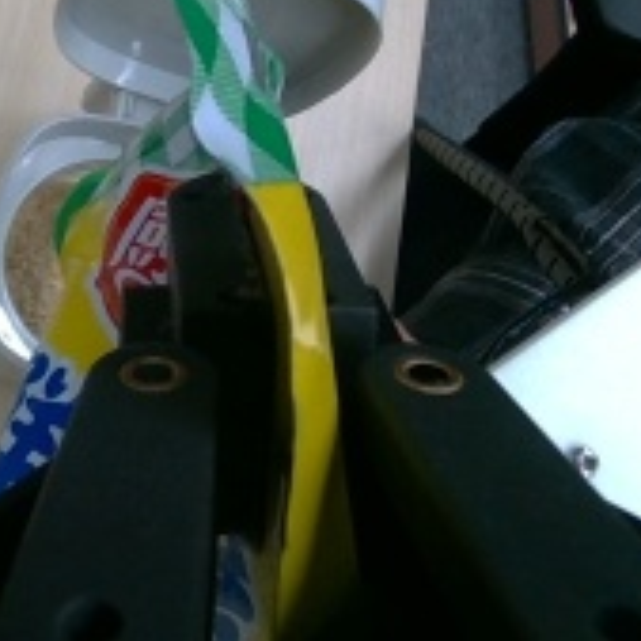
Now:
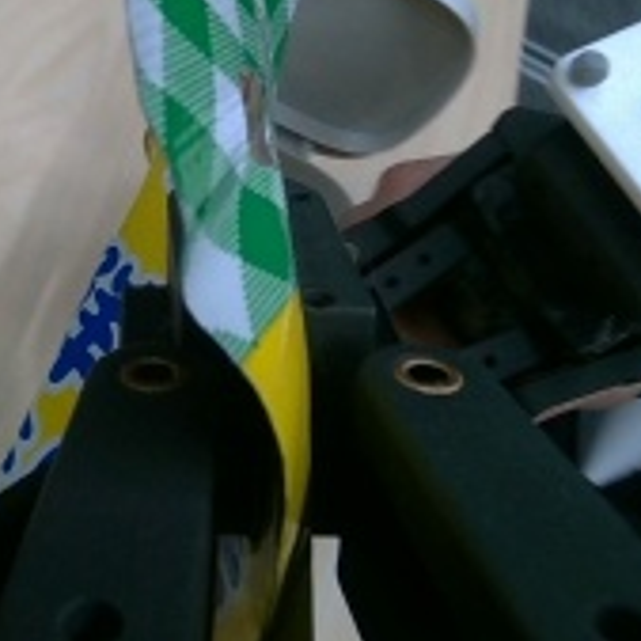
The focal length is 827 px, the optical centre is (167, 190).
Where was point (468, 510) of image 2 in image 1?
on the gripper
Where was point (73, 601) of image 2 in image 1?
on the gripper
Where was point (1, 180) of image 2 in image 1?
out of view
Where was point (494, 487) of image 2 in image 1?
on the gripper
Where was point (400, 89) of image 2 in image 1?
[288, 56]
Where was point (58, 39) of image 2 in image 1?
out of view
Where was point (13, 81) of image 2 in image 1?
out of view
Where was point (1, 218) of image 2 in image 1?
out of view
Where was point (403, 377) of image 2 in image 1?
on the gripper
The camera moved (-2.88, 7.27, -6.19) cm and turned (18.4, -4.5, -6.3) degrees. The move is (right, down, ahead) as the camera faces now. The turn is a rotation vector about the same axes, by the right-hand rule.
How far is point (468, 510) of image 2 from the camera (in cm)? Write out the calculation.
Same point in image 1: it moves with the camera, so can't triangulate
Depth by eye ~ 5.6 cm
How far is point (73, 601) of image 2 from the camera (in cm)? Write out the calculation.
Same point in image 1: it moves with the camera, so can't triangulate
Depth by eye ~ 5.0 cm
